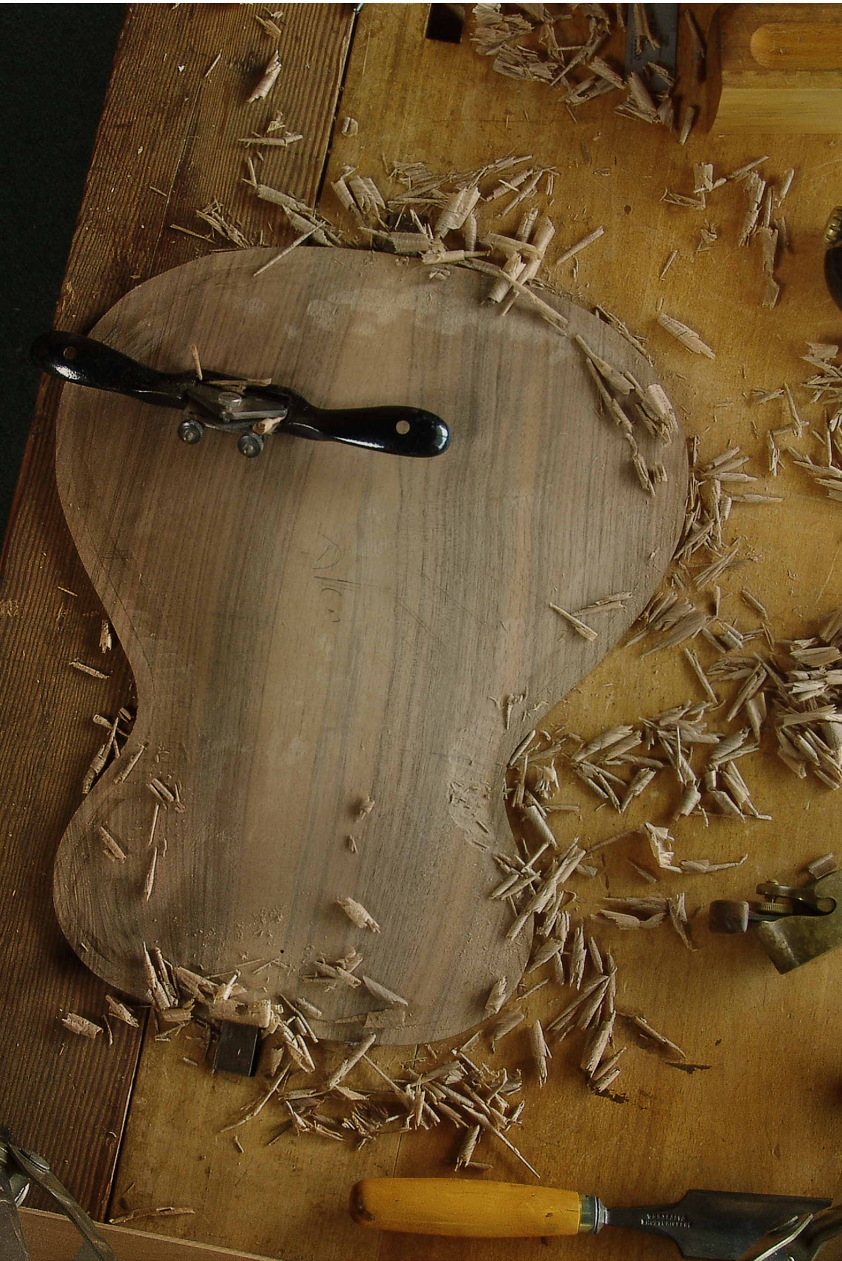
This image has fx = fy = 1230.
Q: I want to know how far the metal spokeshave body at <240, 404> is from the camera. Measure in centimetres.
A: The metal spokeshave body at <240, 404> sits about 73.3 centimetres away.
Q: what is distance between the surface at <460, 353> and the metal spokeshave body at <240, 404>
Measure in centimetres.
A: Close to 14.3 centimetres.
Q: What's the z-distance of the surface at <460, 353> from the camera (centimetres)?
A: I'd say 77.3 centimetres.
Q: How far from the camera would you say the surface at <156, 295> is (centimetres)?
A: Somewhere near 79.1 centimetres.
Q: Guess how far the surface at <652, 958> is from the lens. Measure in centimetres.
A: It's about 76.2 centimetres away.
